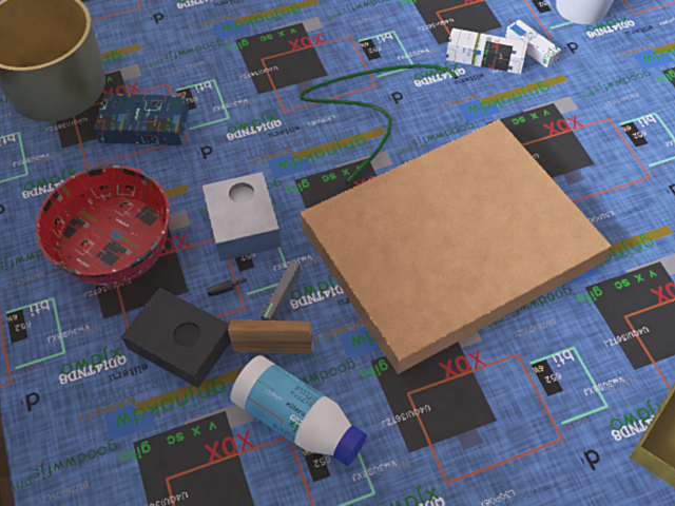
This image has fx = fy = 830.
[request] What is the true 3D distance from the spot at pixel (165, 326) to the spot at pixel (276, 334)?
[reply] 10.1 cm
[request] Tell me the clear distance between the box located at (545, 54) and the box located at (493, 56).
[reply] 0.8 cm
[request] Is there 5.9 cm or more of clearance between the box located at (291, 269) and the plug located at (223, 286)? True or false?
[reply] False
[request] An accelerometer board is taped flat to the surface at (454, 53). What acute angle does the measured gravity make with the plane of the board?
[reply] 0 deg
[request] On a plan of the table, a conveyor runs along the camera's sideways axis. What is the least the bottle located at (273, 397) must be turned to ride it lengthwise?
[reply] 34 deg
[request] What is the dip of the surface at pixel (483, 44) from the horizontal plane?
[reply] 2 deg
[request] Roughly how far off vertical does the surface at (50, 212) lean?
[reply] 14 deg
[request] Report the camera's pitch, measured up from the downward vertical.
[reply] 32 deg
